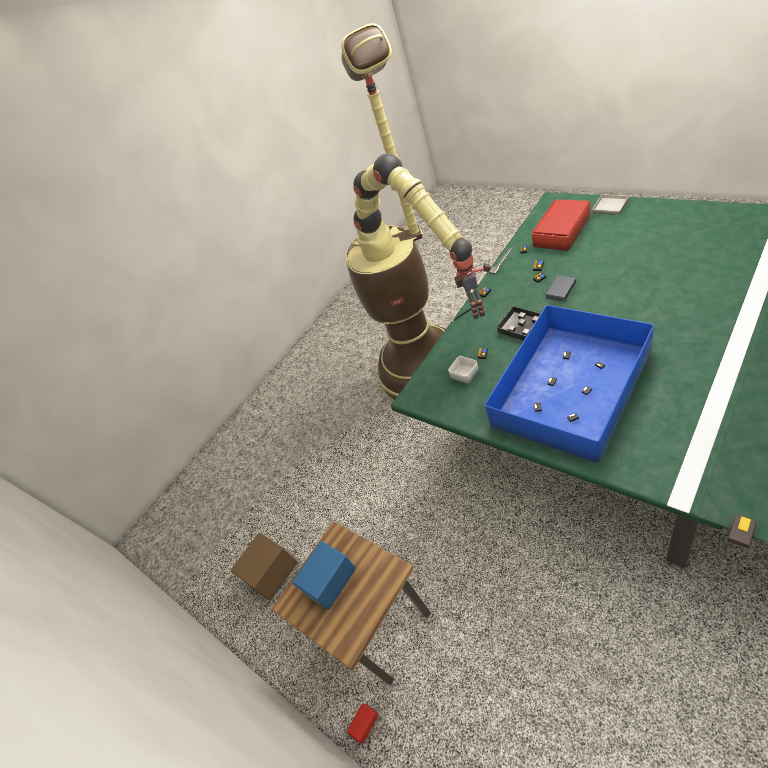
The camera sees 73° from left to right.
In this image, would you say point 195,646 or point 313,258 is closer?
point 195,646

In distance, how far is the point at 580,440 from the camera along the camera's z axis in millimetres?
1649

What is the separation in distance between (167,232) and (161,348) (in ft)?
2.112

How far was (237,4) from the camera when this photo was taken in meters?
2.780

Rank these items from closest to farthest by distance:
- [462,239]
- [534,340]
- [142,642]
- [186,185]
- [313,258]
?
[142,642] → [462,239] → [534,340] → [186,185] → [313,258]

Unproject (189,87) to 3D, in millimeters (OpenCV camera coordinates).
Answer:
(-1013, -1544, 2694)

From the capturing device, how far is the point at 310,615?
188.9 centimetres

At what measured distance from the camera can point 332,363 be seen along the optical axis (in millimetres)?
3506

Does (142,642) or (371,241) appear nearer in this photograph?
(142,642)

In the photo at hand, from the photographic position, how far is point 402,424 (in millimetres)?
2982

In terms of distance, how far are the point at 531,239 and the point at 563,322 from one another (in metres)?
0.677

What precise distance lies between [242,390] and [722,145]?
3.402m

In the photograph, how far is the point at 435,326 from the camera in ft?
10.209

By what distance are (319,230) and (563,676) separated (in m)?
3.014

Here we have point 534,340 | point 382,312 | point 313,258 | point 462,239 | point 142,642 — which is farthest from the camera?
point 313,258

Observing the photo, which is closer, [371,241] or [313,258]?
[371,241]

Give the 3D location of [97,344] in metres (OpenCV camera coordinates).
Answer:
(-1.477, -0.204, 2.667)

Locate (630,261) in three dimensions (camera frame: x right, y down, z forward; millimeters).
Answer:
(1072, -533, 2251)

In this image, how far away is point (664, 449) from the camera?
1.659m

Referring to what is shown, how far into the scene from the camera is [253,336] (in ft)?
11.346

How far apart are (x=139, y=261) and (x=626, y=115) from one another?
3.121 meters

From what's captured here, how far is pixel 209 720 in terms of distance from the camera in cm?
117.8

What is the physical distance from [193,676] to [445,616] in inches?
44.33
